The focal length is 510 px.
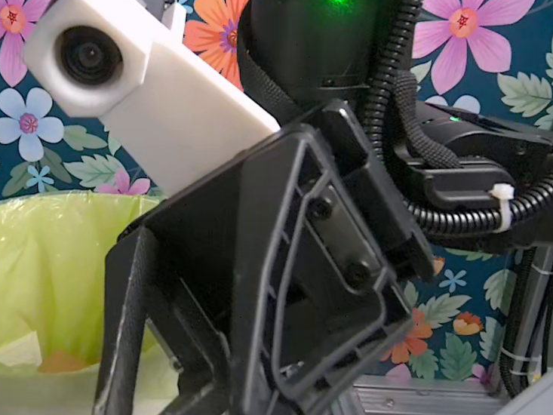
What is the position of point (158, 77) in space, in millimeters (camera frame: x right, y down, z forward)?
(-41, -41, 165)

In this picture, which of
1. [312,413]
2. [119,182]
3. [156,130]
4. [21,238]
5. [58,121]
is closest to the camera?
[312,413]

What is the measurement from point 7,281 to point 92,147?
0.661ft

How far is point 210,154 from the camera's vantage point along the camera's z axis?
182 millimetres

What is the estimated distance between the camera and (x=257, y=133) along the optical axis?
18.1 centimetres

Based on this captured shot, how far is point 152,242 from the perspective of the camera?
0.18 metres

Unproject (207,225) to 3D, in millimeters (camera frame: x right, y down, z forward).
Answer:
(-26, 6, 175)

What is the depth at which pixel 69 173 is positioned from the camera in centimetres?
59.5

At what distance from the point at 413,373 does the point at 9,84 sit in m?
0.66

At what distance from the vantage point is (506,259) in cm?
73.9

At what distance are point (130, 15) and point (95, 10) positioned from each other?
12 millimetres

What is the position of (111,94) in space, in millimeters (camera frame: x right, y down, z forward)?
(-55, -35, 159)

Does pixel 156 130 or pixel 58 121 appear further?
pixel 58 121

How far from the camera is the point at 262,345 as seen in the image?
0.415 feet

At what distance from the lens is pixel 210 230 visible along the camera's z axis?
0.17 meters

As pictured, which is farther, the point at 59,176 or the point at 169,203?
the point at 59,176

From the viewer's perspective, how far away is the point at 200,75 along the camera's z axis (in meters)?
0.17

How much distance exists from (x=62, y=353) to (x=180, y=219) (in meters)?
0.40

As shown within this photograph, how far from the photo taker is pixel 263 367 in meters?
0.12

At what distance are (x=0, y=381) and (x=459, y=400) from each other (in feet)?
2.17

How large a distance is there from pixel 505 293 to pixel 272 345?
69.8 cm

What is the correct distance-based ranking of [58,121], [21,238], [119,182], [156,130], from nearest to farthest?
1. [156,130]
2. [21,238]
3. [58,121]
4. [119,182]
